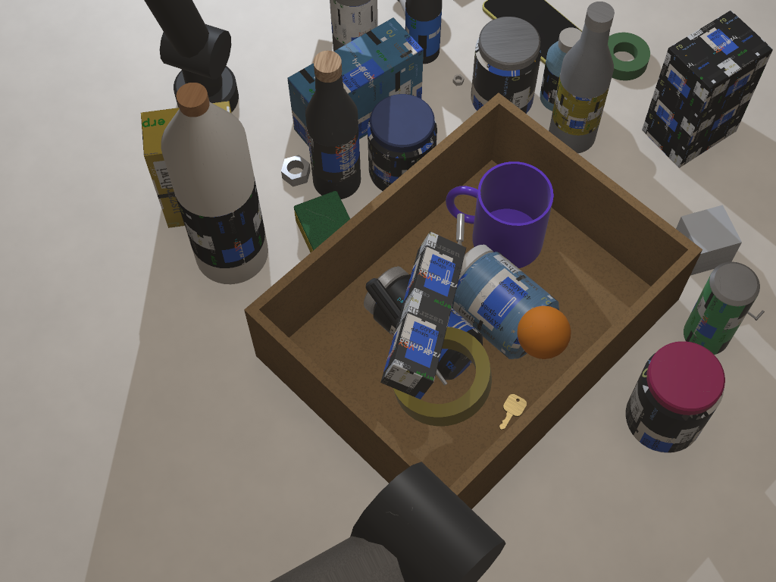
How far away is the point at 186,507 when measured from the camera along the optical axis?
125.5 centimetres

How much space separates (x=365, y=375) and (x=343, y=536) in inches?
7.37

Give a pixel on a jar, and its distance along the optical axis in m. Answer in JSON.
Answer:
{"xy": [497, 298], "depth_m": 1.275}

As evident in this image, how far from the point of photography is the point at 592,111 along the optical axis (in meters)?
1.39

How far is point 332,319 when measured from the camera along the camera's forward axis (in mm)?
1355

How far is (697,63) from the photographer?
132.3cm

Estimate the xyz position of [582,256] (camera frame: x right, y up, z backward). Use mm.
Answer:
(233, 41, -1392)

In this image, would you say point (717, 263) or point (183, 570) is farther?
point (717, 263)

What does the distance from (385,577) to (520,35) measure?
77.7 centimetres

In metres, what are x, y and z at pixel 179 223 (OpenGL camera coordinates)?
(-0.253, 0.082, -1.411)

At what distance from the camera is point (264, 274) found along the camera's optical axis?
4.548 feet

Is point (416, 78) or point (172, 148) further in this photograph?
point (416, 78)

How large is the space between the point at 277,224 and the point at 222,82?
207mm

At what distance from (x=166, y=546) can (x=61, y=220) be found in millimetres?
435

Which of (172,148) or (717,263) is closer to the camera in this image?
(172,148)

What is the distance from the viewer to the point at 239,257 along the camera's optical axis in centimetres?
133.0

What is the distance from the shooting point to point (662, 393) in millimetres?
1180

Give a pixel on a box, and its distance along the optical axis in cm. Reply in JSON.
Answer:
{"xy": [705, 88], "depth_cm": 131.5}

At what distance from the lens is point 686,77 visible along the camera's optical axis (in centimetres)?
133.5
